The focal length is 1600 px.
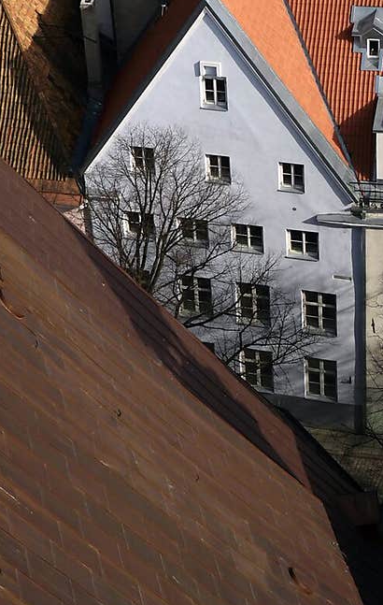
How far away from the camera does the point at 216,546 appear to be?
69.6 feet

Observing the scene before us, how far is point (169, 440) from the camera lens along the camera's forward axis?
74.0ft

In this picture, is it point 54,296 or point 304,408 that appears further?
point 304,408

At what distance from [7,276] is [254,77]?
24011 mm

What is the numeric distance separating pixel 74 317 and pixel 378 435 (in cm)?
2925

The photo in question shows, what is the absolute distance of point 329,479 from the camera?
99.5ft

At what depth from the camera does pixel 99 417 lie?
21021mm

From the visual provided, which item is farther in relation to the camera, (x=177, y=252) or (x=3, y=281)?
(x=177, y=252)

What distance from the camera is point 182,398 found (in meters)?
24.6

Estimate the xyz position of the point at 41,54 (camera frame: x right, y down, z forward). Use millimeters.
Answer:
(-4687, -7741, 50001)

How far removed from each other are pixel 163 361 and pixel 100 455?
5416 mm

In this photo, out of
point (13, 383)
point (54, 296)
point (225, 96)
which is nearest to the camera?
point (13, 383)

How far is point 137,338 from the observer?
82.9 ft

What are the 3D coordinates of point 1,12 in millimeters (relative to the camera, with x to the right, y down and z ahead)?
(-5832, -8886, 49028)

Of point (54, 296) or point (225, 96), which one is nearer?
point (54, 296)

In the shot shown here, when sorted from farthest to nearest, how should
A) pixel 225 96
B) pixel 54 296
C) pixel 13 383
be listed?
pixel 225 96, pixel 54 296, pixel 13 383

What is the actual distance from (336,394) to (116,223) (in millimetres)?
9133

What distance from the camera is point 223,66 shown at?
147 ft

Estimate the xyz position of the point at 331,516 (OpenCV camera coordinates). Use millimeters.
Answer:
(2378, 3645, 27420)

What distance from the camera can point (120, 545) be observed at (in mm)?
18993

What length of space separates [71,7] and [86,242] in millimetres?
27254

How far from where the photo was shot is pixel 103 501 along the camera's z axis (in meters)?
19.4

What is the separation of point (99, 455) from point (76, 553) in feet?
7.92
